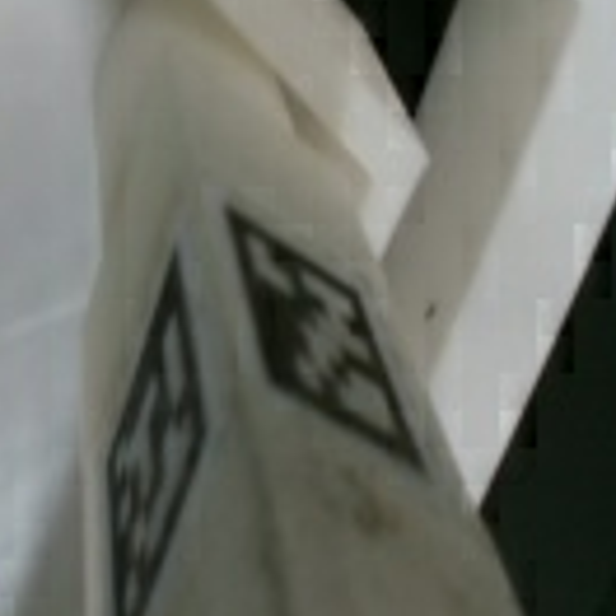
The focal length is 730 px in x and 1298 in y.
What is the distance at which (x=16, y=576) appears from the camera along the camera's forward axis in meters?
0.157

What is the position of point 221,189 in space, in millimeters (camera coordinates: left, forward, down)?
(10, 83, -8)

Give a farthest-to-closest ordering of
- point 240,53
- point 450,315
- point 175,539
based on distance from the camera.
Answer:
point 450,315, point 240,53, point 175,539

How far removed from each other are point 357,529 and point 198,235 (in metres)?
0.024

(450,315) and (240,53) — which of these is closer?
(240,53)

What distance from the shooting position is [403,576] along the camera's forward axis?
0.208 feet

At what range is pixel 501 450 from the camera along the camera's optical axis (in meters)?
0.143

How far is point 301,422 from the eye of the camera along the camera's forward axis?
0.219 ft

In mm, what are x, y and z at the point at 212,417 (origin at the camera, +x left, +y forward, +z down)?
(9, 65, 6)

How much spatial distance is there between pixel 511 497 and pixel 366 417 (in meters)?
0.129

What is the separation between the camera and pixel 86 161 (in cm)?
13.2

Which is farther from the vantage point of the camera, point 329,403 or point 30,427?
point 30,427

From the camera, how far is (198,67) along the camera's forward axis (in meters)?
0.092

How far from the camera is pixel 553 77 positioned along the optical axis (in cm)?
12.2

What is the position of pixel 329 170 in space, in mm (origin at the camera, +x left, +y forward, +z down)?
(-3, 111, -12)

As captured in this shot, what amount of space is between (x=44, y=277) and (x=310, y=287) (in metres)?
0.073

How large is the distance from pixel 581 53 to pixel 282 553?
0.086 metres

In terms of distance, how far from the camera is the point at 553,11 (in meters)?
0.123

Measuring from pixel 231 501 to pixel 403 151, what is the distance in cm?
6.1

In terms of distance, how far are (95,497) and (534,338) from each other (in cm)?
8.8

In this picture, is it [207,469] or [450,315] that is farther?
[450,315]

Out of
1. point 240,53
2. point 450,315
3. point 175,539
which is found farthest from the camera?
point 450,315

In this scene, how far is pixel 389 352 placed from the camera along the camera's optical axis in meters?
0.088
